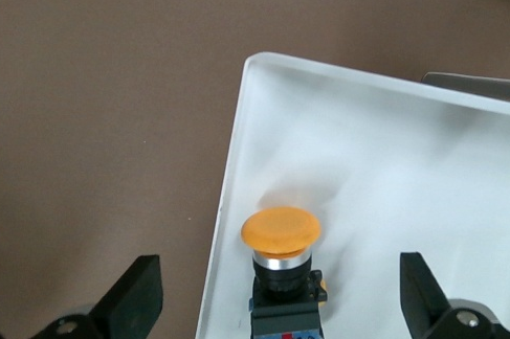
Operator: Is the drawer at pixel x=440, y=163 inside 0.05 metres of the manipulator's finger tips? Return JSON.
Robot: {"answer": false}
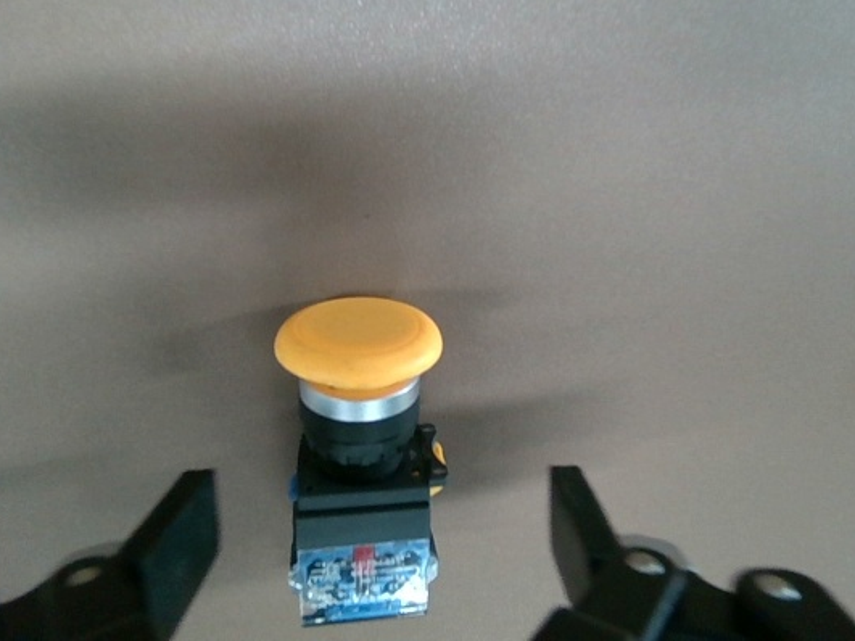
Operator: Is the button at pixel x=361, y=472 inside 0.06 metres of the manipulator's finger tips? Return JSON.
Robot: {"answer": true}
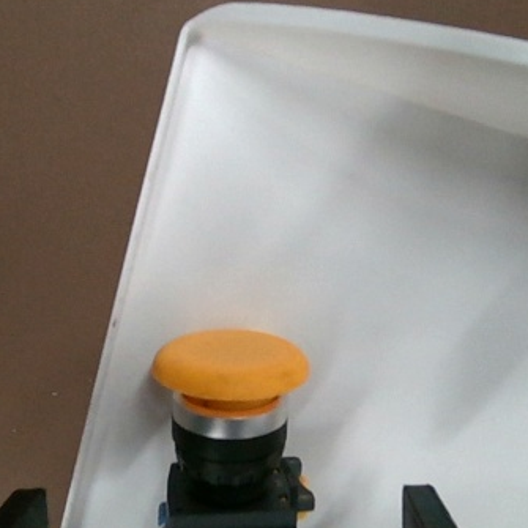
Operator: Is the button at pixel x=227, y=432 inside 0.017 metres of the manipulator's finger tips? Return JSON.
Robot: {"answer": false}
